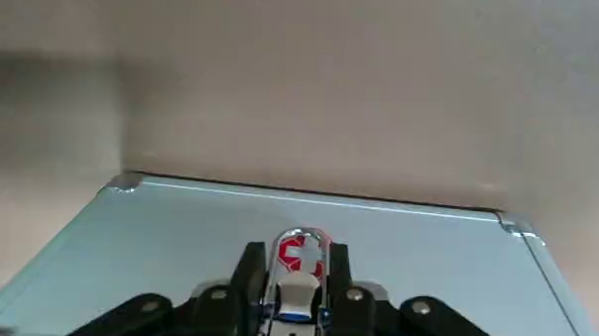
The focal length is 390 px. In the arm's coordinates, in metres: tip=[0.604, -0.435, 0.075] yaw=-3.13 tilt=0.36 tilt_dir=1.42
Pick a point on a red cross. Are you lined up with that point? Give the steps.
Red cross: pixel (296, 251)
Where the gripper would land: (298, 263)
Gap right in the picture ≈ -0.004 m
Gap up in the picture ≈ -0.010 m (measured in the arm's xy plane; from this camera angle, the point appears above the landing spot)
Picture right, in the arm's axes = (cos(yaw), sin(yaw)) = (cos(-3.13), sin(-3.13)) = (-1.000, -0.012)
Picture up, in the arm's axes = (-sin(yaw), cos(yaw)) = (0.012, -1.000)
Move = gap right * picture right + gap up * picture up = -0.004 * (-1.000, -0.012) + (-0.010) * (0.012, -1.000) = (0.004, 0.010) m
New position = tip + move = (0.604, -0.435) + (0.004, 0.010) = (0.608, -0.425) m
Distance to move = sqrt(0.004^2 + 0.010^2) = 0.011 m
Lined up (within 0.02 m)? 0.011 < 0.02, so yes
